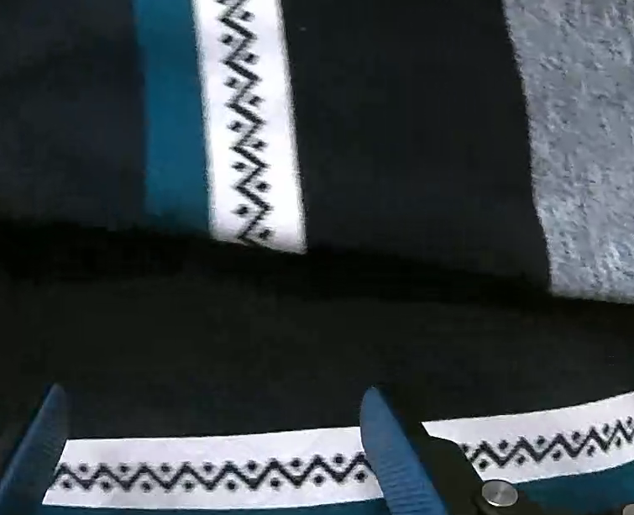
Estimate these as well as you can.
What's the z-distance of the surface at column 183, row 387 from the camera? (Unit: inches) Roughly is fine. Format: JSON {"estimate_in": 5}
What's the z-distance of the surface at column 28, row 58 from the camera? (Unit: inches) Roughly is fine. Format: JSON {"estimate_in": 4}
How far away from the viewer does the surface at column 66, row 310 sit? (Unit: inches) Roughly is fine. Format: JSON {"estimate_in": 5}
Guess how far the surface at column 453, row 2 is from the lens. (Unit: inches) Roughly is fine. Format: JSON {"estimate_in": 5}
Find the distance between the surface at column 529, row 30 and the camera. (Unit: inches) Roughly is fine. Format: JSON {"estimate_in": 5}
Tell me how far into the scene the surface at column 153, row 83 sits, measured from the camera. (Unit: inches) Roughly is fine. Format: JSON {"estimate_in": 5}
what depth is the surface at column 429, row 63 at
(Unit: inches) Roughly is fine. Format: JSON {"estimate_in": 5}
